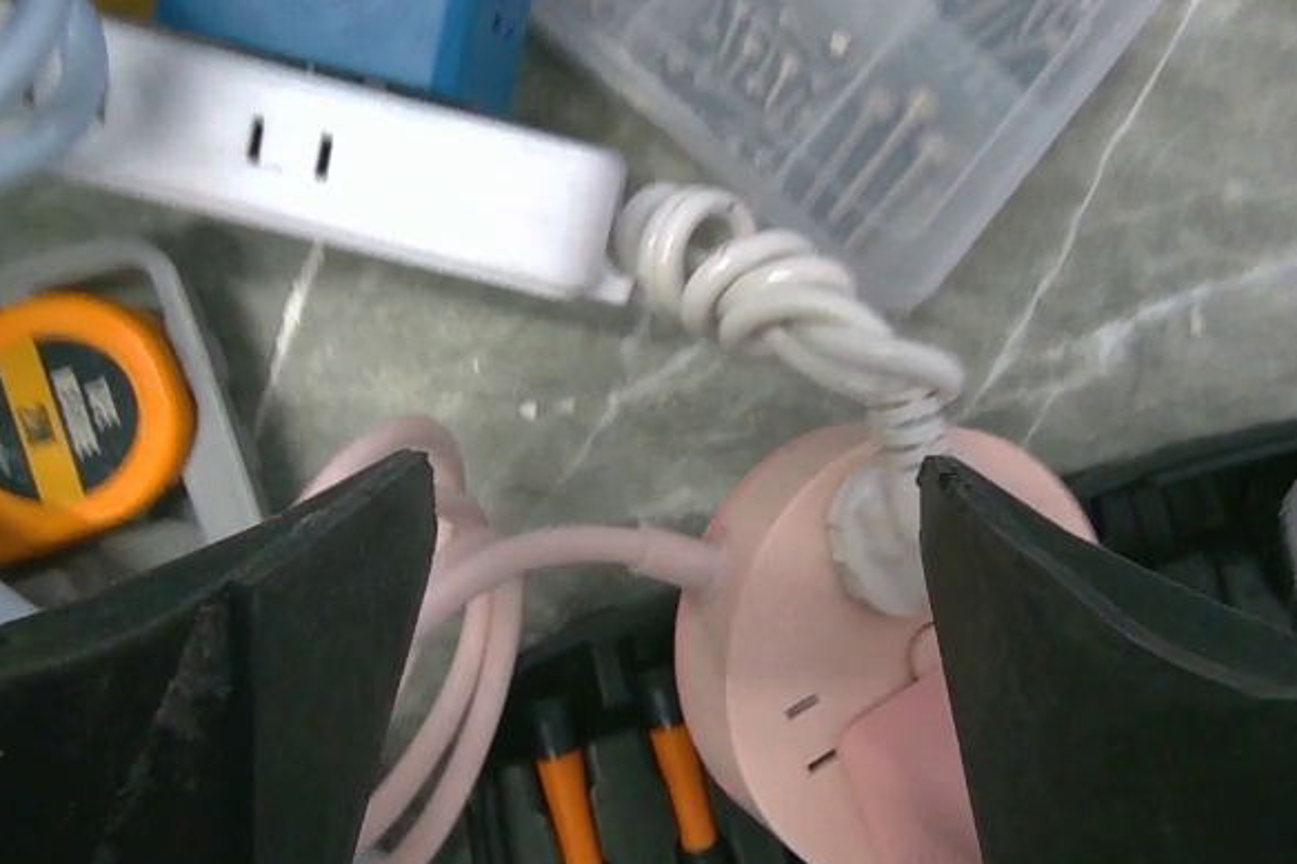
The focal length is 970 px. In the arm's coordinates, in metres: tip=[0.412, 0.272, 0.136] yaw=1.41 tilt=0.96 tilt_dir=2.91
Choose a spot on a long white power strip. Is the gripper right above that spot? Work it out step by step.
Long white power strip: pixel (256, 143)
Spot straight below the gripper: (646, 454)
Error right in the picture ≈ -0.077 m
Error up in the picture ≈ 0.061 m
Picture right, in the arm's axes = (cos(yaw), sin(yaw)) = (cos(1.41), sin(1.41)) = (0.160, 0.987)
Picture up, in the arm's axes = (-sin(yaw), cos(yaw)) = (-0.987, 0.160)
Move = error right × picture right + error up × picture up = -0.077 × (0.160, 0.987) + 0.061 × (-0.987, 0.160) = (-0.073, -0.066) m
Target = tip + move = (0.412, 0.272) + (-0.073, -0.066) = (0.339, 0.206) m
Length of the move = √((-0.073)² + (-0.066)²) = 0.098 m
Lined up (within 0.02 m)? 0.098 ≥ 0.02, so no
